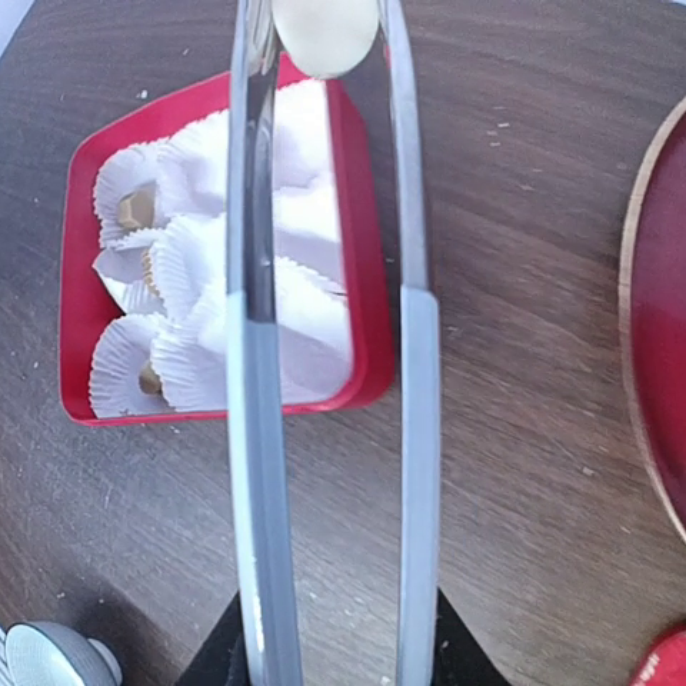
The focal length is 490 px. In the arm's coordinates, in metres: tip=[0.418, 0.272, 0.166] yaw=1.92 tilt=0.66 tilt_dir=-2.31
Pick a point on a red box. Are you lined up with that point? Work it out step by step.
Red box: at (89, 307)
Spot straight below the gripper: (340, 599)
Gap right in the image ≈ -0.204 m
Gap up in the image ≈ 0.105 m
Image right, in the arm's axes = (cos(yaw), sin(yaw)) = (cos(1.92), sin(1.92)) = (-0.342, 0.940)
Image up, in the arm's axes = (-sin(yaw), cos(yaw)) = (-0.940, -0.342)
Move = gap right · image right + gap up · image up = -0.204 · (-0.342, 0.940) + 0.105 · (-0.940, -0.342) = (-0.029, -0.228) m
Target = tip + move = (0.418, 0.272) + (-0.029, -0.228) = (0.389, 0.044) m
Length of the move = √((-0.029)² + (-0.228)²) = 0.230 m
Lined up (within 0.02 m)? 0.230 ≥ 0.02, so no
